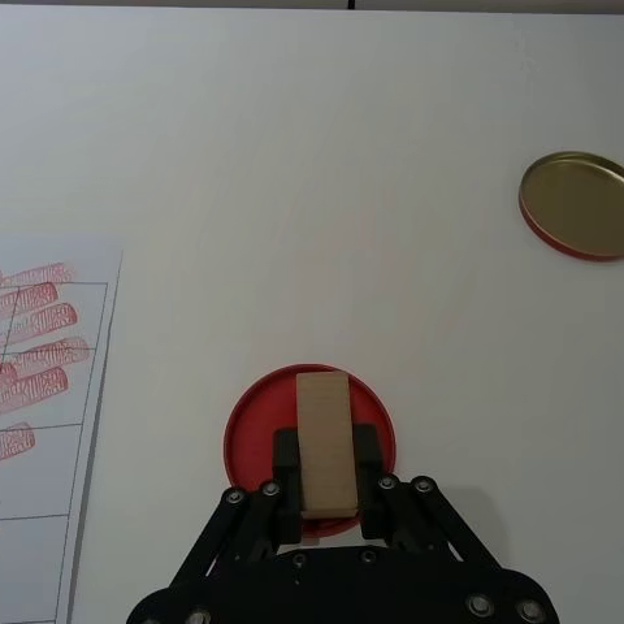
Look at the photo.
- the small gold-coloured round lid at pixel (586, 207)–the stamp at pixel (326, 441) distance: 18.5 centimetres
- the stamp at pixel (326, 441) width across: 1.7 centimetres
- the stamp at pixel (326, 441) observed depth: 16.1 centimetres
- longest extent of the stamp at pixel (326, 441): 4.5 centimetres
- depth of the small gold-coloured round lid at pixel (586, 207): 25.2 centimetres
